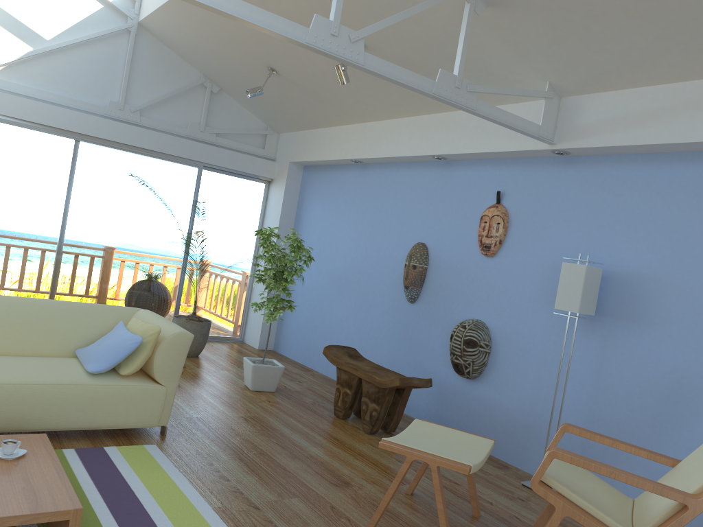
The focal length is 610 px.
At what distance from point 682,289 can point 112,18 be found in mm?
5696

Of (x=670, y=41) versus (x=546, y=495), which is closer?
(x=546, y=495)

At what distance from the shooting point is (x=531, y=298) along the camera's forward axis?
4329 millimetres

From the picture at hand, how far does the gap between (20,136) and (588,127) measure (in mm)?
5020

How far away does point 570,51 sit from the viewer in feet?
11.9

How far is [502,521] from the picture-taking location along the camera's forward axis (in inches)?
128

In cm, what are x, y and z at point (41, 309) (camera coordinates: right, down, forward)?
(-196, 29, 384)

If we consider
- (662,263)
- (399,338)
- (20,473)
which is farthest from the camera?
(399,338)

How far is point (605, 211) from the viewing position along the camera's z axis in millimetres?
3949

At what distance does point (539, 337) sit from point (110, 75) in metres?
4.87

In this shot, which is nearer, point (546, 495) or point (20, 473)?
point (20, 473)

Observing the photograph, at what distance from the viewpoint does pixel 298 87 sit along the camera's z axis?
587 centimetres

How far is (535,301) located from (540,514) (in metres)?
1.58

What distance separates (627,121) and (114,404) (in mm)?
3441

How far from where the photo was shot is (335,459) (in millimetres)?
3786

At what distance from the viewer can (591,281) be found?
12.4 ft

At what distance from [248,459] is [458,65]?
2.59 m

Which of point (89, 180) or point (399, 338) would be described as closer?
point (399, 338)

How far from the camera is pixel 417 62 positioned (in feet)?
14.8

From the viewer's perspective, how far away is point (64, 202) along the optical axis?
6.05 metres

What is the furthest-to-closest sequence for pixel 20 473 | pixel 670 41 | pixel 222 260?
pixel 222 260 → pixel 670 41 → pixel 20 473

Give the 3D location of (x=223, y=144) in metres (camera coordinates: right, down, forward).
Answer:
(-1.45, -1.35, 6.90)

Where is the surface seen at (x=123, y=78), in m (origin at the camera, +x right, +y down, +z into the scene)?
(-2.34, -1.89, 6.23)
